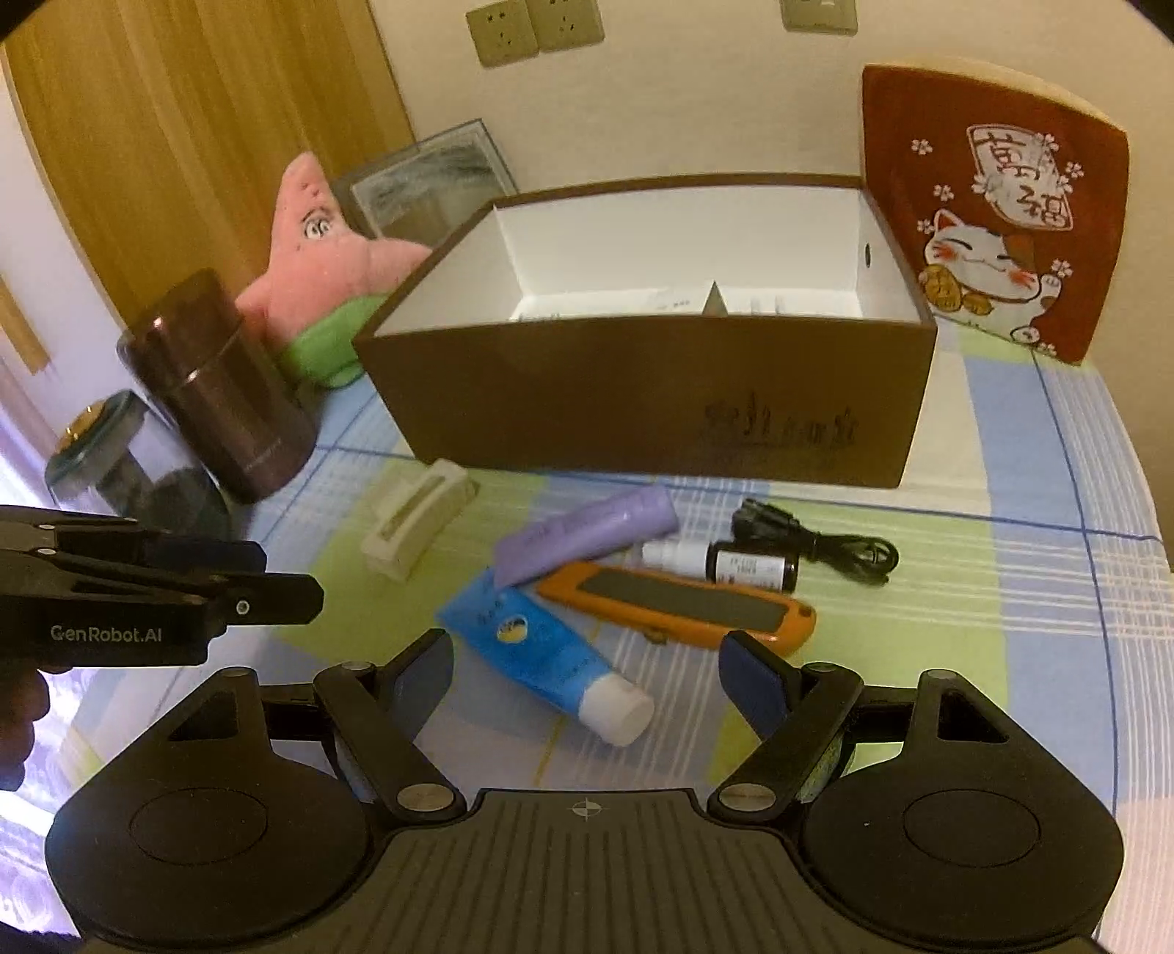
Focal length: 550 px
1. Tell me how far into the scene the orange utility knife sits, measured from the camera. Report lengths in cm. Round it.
27
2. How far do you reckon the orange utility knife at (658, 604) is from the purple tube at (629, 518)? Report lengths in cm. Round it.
6
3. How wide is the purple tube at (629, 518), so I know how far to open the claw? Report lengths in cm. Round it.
3
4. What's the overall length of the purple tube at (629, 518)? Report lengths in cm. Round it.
11
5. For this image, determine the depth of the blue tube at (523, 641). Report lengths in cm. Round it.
28
